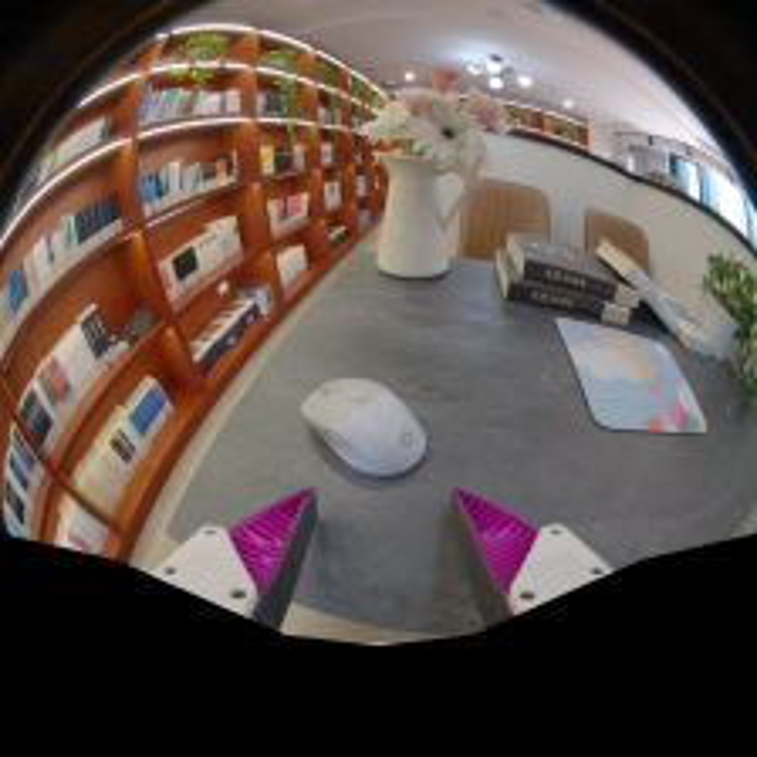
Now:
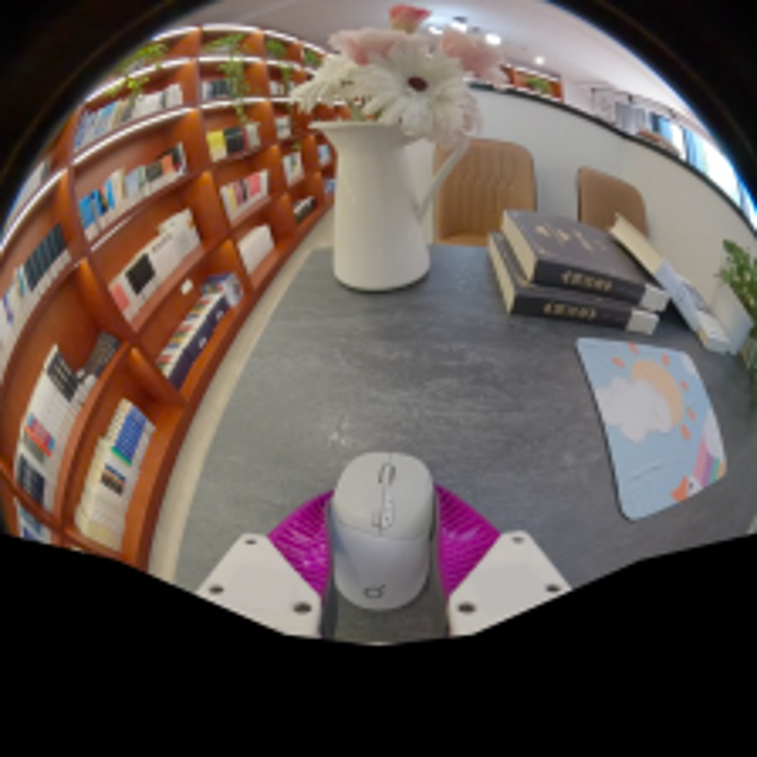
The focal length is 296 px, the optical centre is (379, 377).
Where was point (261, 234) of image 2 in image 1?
[297, 253]
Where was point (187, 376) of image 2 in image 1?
[213, 367]
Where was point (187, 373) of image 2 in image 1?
[214, 365]
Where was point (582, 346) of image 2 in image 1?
[560, 321]
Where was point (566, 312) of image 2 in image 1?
[549, 300]
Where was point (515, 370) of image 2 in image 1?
[505, 327]
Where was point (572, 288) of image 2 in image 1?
[555, 283]
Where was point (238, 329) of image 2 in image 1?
[265, 336]
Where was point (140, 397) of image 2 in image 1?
[164, 377]
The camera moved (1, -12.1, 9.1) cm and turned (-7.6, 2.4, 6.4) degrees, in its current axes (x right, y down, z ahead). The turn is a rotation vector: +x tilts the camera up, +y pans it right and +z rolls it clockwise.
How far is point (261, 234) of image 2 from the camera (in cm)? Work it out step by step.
Match in image 1: (297, 253)
Lens distortion: too large to triangulate
Estimated depth ≈ 186.7 cm
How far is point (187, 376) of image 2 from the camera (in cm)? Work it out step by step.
Match in image 1: (213, 367)
Lens distortion: too large to triangulate
Estimated depth ≈ 123.4 cm
